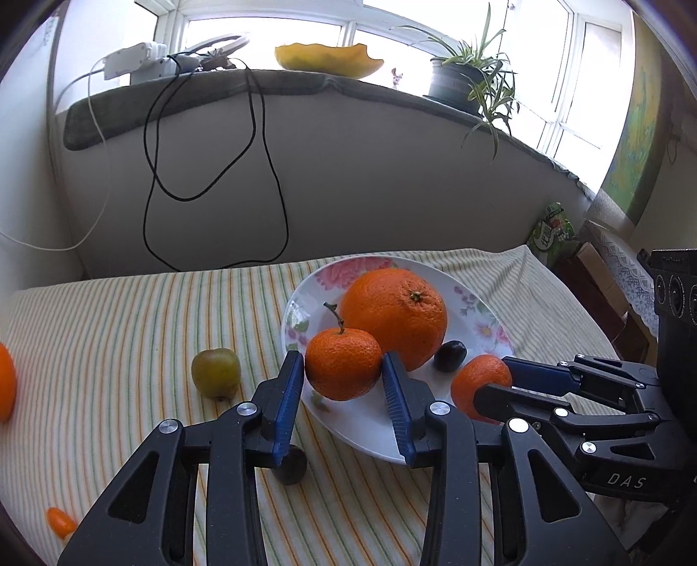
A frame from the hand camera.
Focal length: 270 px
**I want to know how far point 277,351 is from the camera. (in cm)**
Close to 18.6 centimeters.

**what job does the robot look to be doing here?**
Picking or placing fruit at a plate

**I need the actual distance from point 440,246 to the striped tablecloth at pixel 130,330, not the on-screen one. (in cm)**
Best guess: 61.4 centimeters.

**Is the striped tablecloth at pixel 130,330 more distant from the camera than 10 centimeters? Write 1 for yes and 0 for no.**
1

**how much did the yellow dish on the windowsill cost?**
Can't tell its price from a photo.

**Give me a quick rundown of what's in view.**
A black gripper is holding an orange fruit with a stem over a floral white plate, which has more fruit on it, and a second black gripper is at the right. The table has a striped cloth with a few more fruits scattered on it. Behind it is a windowsill with a potted plant, a yellow dish and some cables.

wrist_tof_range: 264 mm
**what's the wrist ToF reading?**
264 mm

